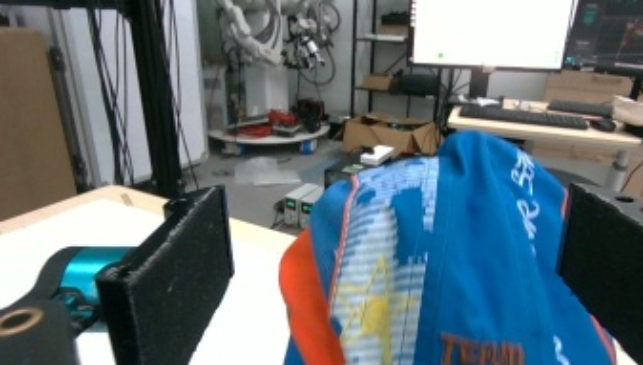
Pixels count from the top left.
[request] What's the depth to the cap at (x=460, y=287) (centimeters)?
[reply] 14.4 cm
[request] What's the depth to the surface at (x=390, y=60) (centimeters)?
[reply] 341.4 cm
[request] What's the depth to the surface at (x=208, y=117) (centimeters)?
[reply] 318.6 cm
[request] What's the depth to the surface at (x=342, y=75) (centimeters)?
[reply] 358.0 cm
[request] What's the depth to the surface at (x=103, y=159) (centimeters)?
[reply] 206.5 cm
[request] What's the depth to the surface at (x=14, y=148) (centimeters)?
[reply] 184.3 cm
